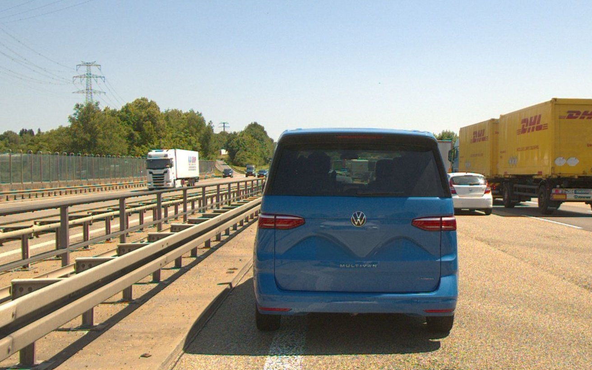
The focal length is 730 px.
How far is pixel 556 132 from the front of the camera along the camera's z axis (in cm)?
2564

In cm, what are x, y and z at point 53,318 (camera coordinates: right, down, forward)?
(-153, 81, 475)

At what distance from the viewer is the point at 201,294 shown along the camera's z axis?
8636 millimetres

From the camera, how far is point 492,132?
34488mm

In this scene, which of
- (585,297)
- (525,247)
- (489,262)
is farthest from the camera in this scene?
(525,247)

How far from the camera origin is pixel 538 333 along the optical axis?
693 centimetres

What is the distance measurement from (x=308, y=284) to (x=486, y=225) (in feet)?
50.5

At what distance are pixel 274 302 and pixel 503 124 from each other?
28.1 meters

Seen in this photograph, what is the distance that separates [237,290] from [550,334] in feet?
13.0

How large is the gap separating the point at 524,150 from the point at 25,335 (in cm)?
2707

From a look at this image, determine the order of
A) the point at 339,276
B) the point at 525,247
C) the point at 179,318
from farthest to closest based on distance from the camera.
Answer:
1. the point at 525,247
2. the point at 179,318
3. the point at 339,276

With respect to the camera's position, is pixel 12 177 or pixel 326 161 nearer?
pixel 326 161

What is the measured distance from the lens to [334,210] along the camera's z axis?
6168 millimetres

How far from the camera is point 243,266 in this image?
10991mm

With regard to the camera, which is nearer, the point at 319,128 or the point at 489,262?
the point at 319,128

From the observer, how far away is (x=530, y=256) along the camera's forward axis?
43.0 ft

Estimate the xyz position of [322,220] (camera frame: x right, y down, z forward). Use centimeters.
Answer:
(23, 29, 620)

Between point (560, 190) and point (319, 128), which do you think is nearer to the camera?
point (319, 128)

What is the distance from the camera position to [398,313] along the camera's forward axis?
6087 mm

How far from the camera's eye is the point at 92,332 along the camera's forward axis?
259 inches

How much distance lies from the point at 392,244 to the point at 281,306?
106cm

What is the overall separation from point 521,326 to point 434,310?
1408 mm

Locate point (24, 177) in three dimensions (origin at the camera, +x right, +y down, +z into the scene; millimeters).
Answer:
(-21325, -569, 58911)
